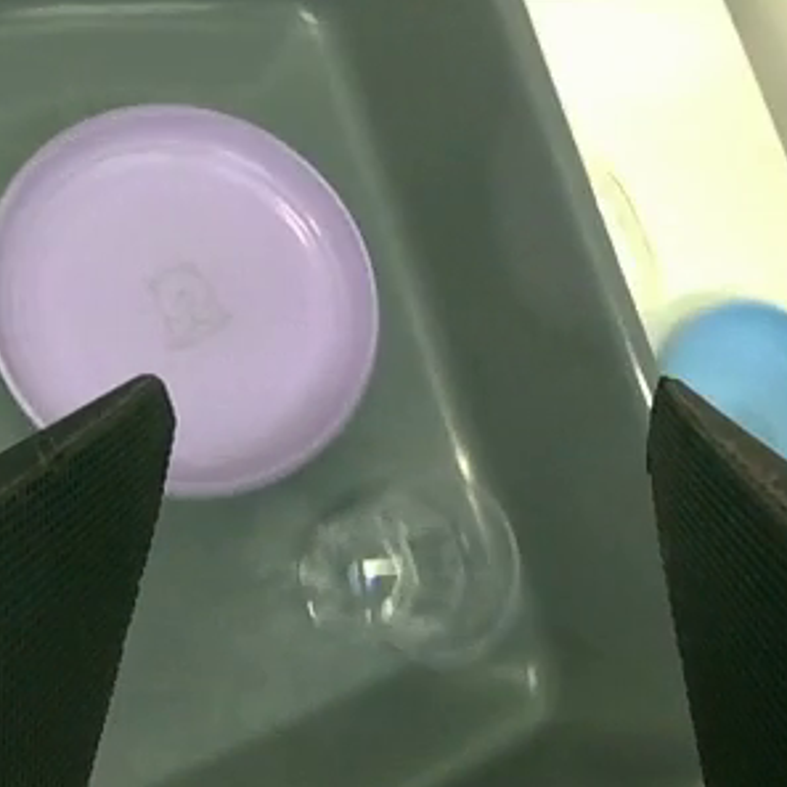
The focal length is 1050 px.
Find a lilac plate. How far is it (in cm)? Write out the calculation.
Pixel: (165, 242)
Edges: (3, 198), (364, 389)
Apparent size = √((364 − 3)² + (389 − 198)²) = 408 px
Physical size ≈ 19.9 cm
Depth = focal length × physical size ÷ apparent size = 1050 × 19.9 ÷ 408 = 51.2 cm
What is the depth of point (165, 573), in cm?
49.3
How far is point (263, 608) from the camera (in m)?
0.51
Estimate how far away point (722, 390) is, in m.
0.70
